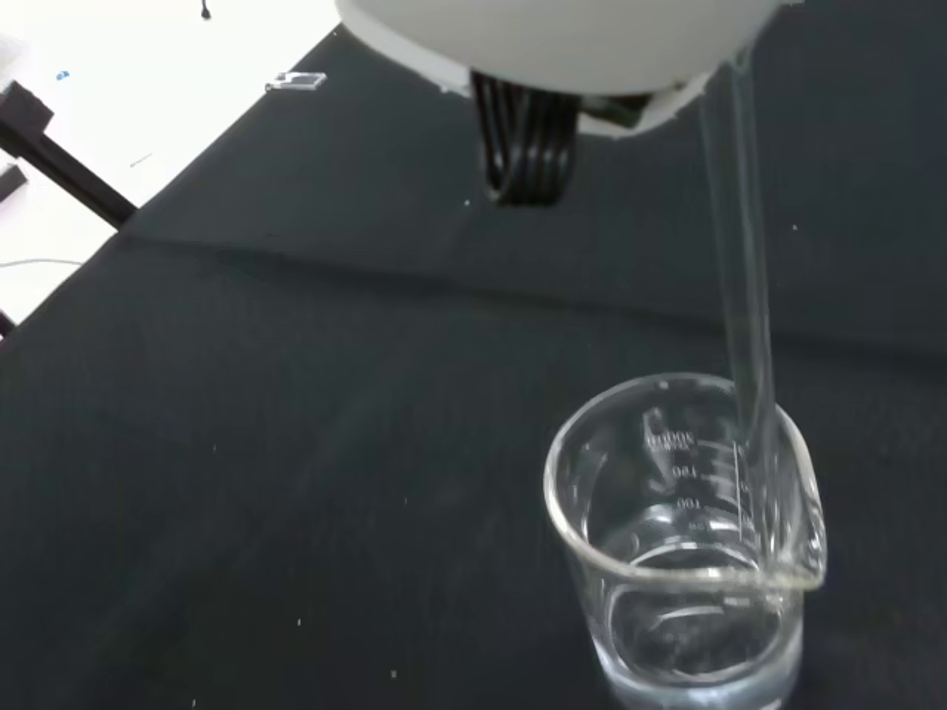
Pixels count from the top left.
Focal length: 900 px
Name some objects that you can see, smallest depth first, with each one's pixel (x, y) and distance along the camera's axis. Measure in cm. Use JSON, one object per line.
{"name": "clear glass beaker", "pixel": [638, 571], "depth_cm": 21.8}
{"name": "clear plastic piece", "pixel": [311, 82], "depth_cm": 66.4}

